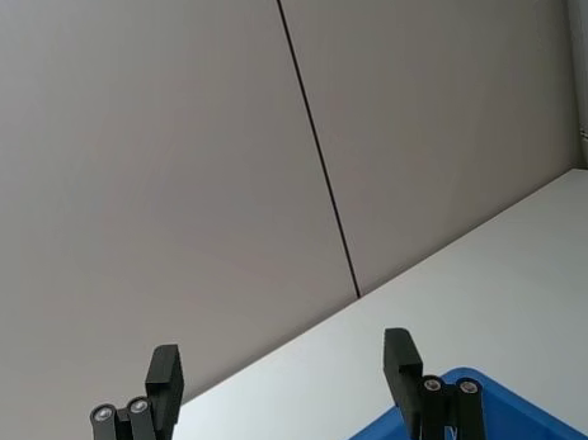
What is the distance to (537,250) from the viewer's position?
0.613 meters

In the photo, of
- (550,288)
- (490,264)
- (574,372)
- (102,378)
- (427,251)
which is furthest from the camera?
(427,251)

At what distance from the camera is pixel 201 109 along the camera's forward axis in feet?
1.556

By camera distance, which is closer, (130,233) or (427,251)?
(130,233)

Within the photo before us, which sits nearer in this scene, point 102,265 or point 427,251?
point 102,265

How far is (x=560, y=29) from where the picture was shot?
2.309ft

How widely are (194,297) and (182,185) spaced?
11.6 cm

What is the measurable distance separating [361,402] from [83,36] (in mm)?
405

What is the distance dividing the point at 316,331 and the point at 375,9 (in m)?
0.367

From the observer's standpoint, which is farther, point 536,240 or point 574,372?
point 536,240

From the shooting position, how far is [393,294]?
0.604 m

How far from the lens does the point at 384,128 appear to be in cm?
59.3

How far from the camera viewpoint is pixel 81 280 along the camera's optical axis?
0.449 meters

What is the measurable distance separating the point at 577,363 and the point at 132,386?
0.403 metres

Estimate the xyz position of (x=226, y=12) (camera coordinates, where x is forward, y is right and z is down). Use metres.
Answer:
(0.467, -0.065, -0.201)

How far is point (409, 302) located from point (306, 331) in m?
0.122

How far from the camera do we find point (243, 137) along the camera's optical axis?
0.503 m

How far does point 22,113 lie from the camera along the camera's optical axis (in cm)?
39.6

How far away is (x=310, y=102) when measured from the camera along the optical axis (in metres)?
0.536

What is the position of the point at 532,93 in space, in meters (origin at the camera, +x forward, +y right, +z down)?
(0.706, 0.334, -0.179)

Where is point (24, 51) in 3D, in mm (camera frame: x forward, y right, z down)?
(387, -220, -138)

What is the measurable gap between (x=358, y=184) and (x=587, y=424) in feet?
1.022

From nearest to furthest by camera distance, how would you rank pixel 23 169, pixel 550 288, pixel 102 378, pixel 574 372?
pixel 23 169, pixel 574 372, pixel 102 378, pixel 550 288
